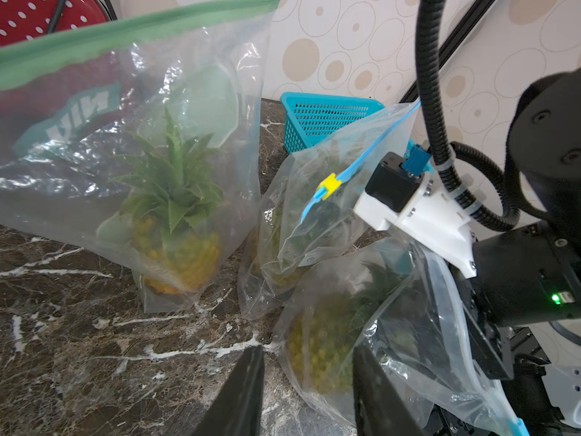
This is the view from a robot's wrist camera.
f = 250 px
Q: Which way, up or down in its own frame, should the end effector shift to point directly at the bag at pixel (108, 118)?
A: up
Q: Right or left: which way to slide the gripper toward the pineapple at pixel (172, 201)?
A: left
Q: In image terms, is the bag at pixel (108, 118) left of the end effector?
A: yep
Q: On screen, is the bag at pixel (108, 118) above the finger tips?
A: yep
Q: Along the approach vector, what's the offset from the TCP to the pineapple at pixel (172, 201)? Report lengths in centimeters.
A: 13.2cm
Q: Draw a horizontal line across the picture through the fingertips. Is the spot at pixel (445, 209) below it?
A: nope
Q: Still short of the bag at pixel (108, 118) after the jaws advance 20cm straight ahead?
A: nope
